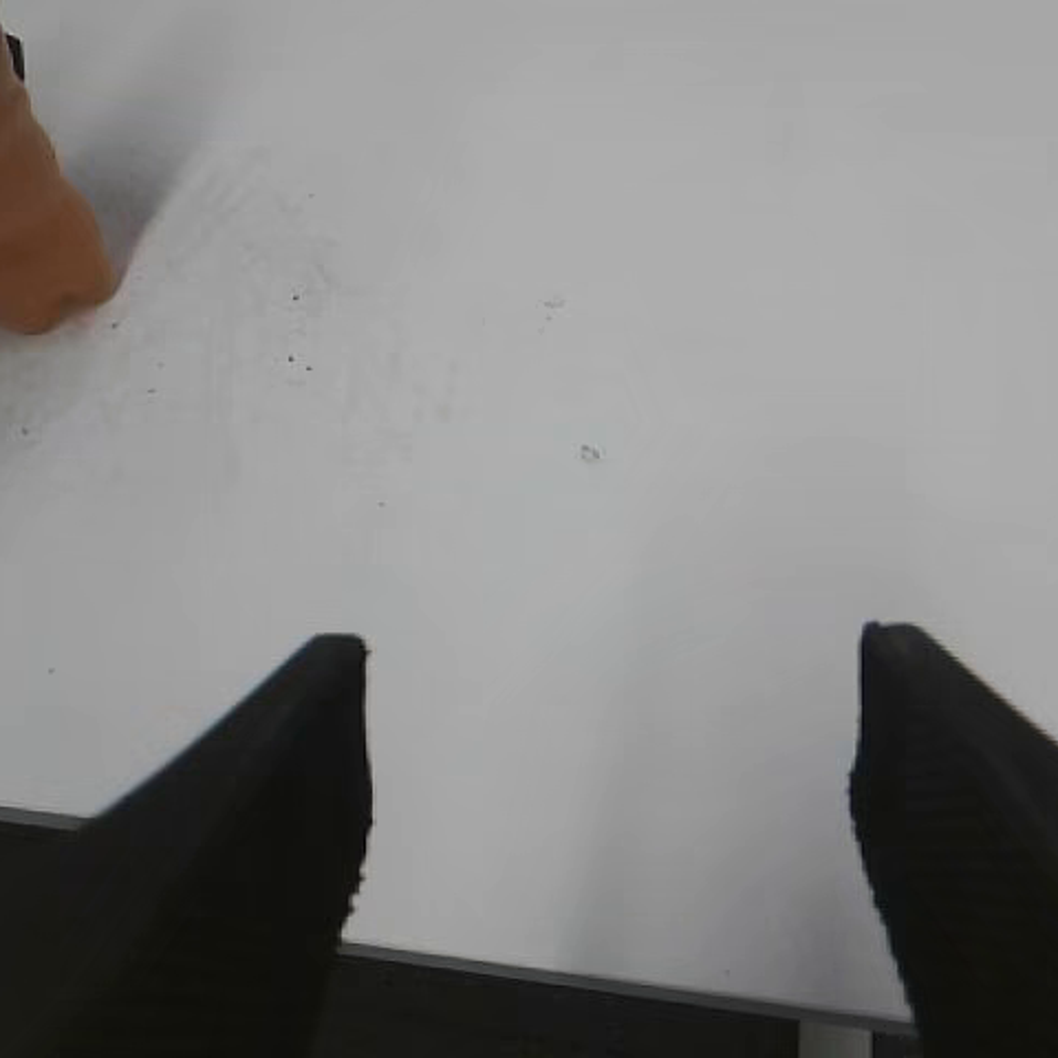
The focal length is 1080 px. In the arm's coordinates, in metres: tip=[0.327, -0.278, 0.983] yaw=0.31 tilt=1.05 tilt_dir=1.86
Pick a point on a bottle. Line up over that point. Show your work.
Bottle: pixel (34, 263)
Where the gripper would land: (575, 1047)
Offset right in the image ≈ -0.218 m
Offset up in the image ≈ 0.280 m
Image right, in the arm's axes = (cos(yaw), sin(yaw)) = (cos(0.31), sin(0.31)) = (0.952, 0.305)
Image up, in the arm's axes = (-sin(yaw), cos(yaw)) = (-0.305, 0.952)
Move = offset right × image right + offset up × image up = -0.218 × (0.952, 0.305) + 0.280 × (-0.305, 0.952) = (-0.293, 0.200) m
Target = tip + move = (0.327, -0.278) + (-0.293, 0.200) = (0.034, -0.078) m
Distance to move = √((-0.293)² + 0.200²) = 0.355 m
Lined up to begin with (within 0.02 m)? 0.355 ≥ 0.02, so no
